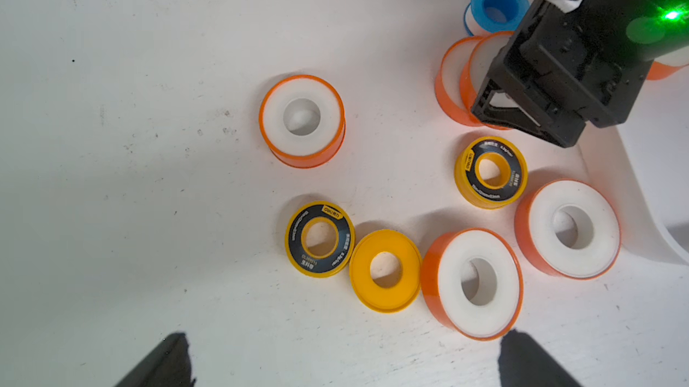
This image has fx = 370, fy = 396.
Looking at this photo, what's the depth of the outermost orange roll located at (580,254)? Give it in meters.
roughly 0.274 m
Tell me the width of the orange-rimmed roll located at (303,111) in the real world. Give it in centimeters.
roughly 6.9 cm
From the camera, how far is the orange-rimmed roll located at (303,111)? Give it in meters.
roughly 0.324 m
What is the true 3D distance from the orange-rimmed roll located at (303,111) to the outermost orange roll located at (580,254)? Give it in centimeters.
roughly 24.3 cm
